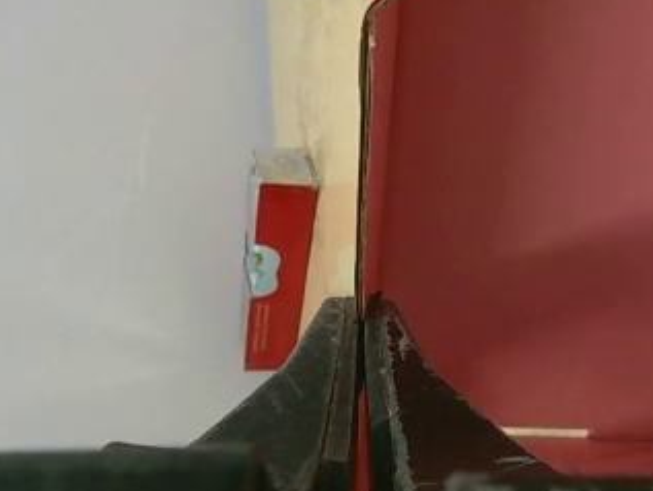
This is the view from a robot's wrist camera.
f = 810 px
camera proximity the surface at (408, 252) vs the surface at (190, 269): the surface at (408, 252)
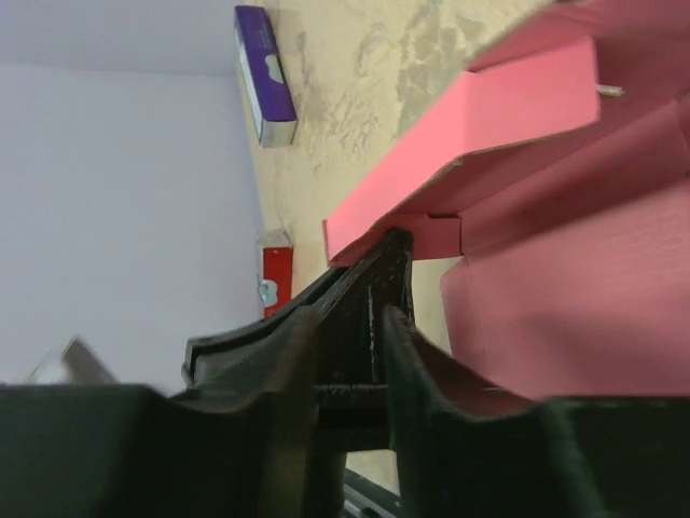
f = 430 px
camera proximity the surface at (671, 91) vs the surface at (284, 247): the surface at (671, 91)
